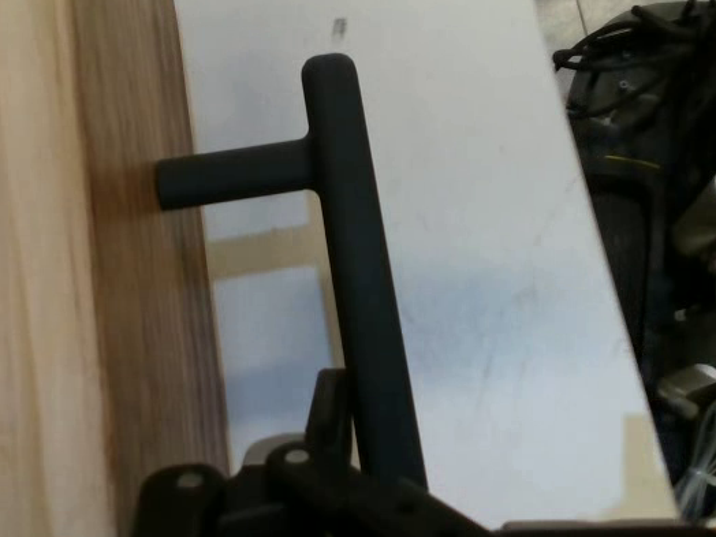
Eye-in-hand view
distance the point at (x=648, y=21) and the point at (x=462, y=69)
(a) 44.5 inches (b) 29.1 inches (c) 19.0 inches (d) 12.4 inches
(c) 19.0 inches
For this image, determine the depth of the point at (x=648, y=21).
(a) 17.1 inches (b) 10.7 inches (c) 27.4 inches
(c) 27.4 inches
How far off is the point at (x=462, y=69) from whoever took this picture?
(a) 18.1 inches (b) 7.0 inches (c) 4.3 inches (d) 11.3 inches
(d) 11.3 inches
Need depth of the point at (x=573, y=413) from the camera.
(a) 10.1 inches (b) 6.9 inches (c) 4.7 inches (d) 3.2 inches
(a) 10.1 inches
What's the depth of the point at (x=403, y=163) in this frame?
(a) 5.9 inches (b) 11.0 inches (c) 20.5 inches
(b) 11.0 inches
